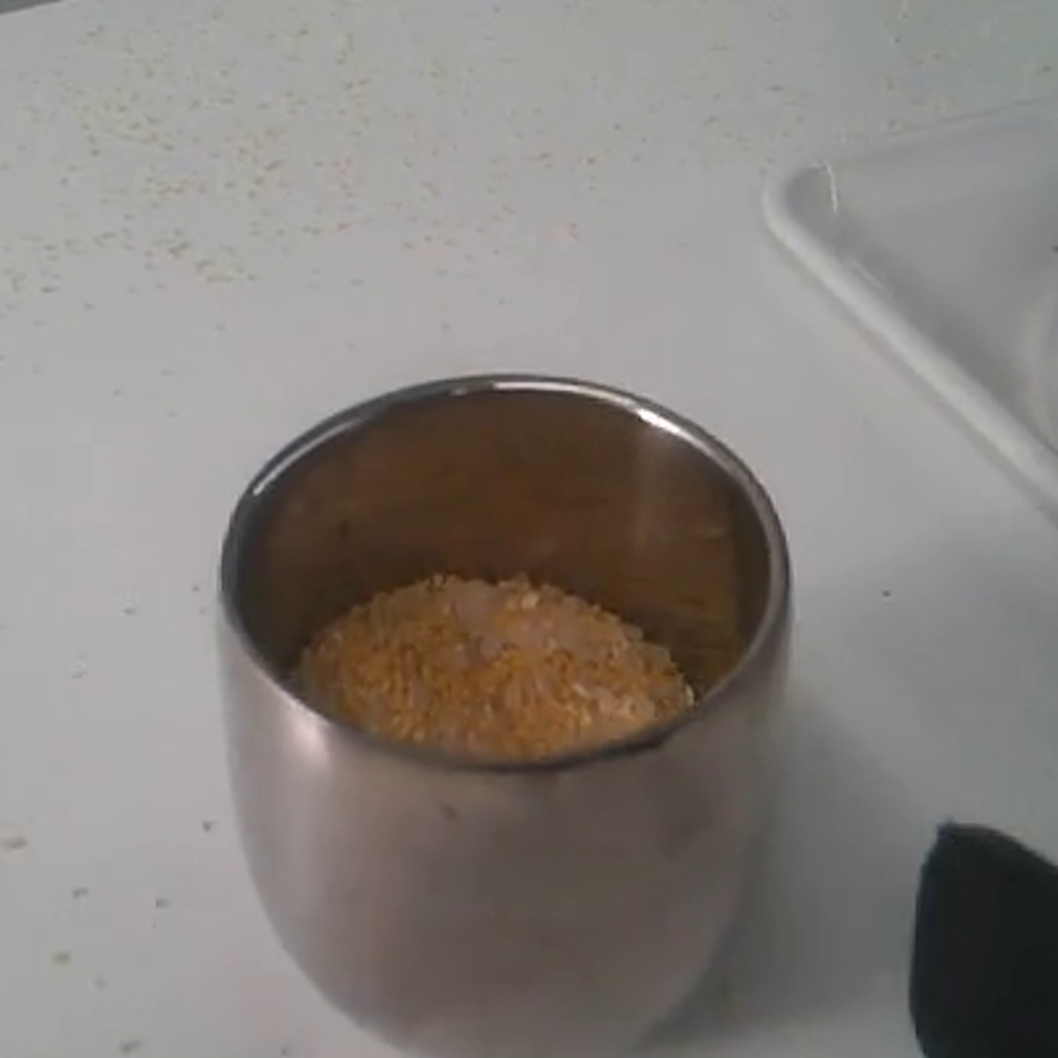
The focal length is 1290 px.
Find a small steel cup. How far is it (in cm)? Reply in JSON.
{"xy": [494, 911], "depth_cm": 15.2}
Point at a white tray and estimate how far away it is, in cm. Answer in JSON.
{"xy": [945, 236], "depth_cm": 33.0}
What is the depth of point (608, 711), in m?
0.191
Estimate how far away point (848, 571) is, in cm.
26.1
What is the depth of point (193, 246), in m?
0.358
